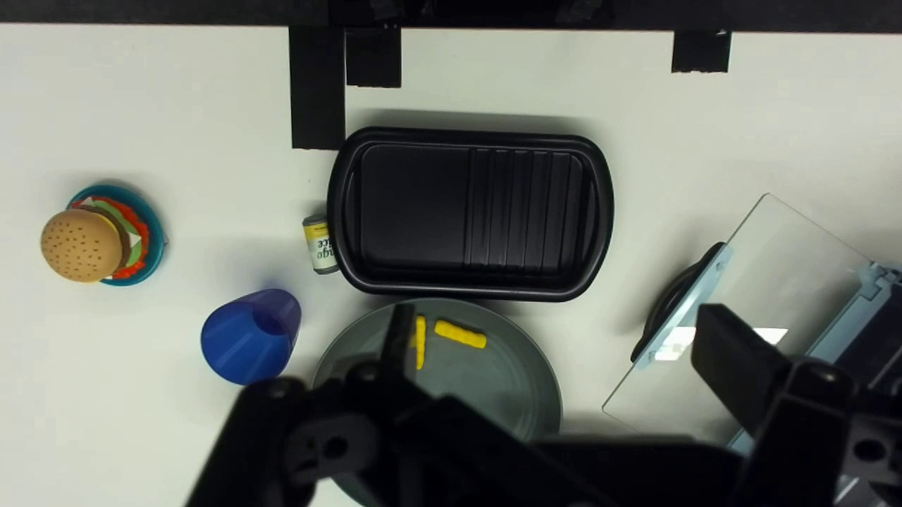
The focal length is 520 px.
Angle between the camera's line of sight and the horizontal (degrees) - 75 degrees
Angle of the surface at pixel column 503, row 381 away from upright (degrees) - 89 degrees
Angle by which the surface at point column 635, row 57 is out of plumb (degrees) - 90 degrees
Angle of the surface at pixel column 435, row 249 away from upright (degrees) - 89 degrees
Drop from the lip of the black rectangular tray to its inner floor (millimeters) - 28 millimetres
